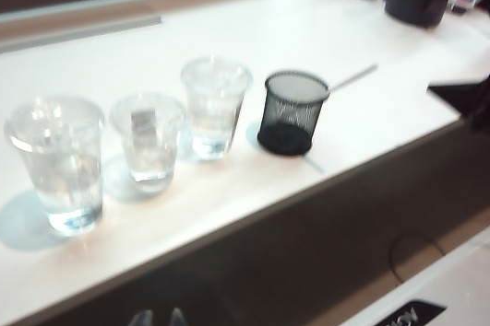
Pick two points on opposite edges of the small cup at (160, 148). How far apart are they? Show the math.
Actual size: about 11.5 cm
Endpoints: (140, 94), (171, 179)
Size in pixels = sqrt((171 - 140)^2 + (179 - 94)^2) = 90 px
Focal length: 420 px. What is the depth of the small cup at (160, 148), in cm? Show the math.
Distance = focal length * actual size / size in pixels = 420 * 11.5 / 90 = 53.7 cm
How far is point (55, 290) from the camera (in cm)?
44.2
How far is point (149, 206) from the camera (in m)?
0.536
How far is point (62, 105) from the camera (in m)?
0.445
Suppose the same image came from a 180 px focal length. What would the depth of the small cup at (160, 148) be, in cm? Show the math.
Distance = focal length * actual size / size in pixels = 180 * 11.5 / 90 = 23.0 cm
